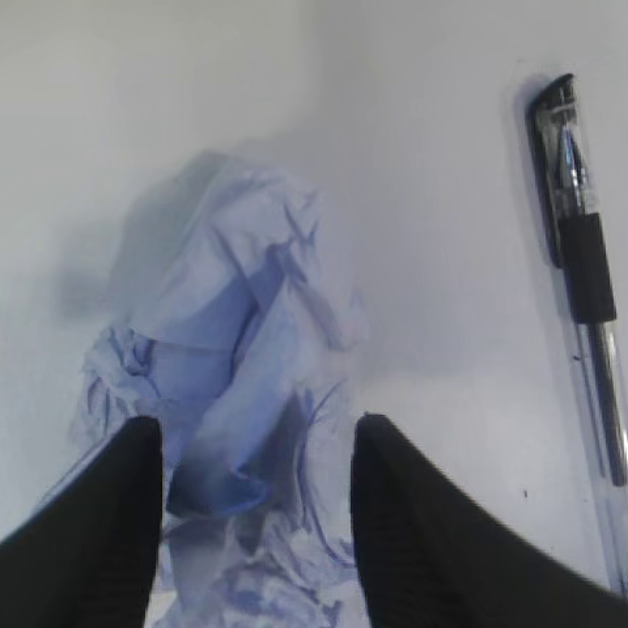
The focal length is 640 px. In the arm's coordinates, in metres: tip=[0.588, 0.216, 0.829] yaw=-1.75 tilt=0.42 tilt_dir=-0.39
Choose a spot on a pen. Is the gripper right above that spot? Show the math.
Pen: pixel (575, 225)
Going straight down, the gripper lands at: (248, 444)
Offset right in the picture ≈ 0.093 m
Offset up in the picture ≈ 0.053 m
Picture right, in the arm's axes = (cos(yaw), sin(yaw)) = (cos(-1.75), sin(-1.75)) = (-0.178, -0.984)
Picture up, in the arm's axes = (-sin(yaw), cos(yaw)) = (0.984, -0.178)
Move = offset right × picture right + offset up × picture up = 0.093 × (-0.178, -0.984) + 0.053 × (0.984, -0.178) = (0.036, -0.101) m
New position = tip + move = (0.588, 0.216) + (0.036, -0.101) = (0.624, 0.115) m
Distance to move = √(0.036² + (-0.101)²) = 0.107 m
Lined up (within 0.02 m)? 0.107 ≥ 0.02, so no
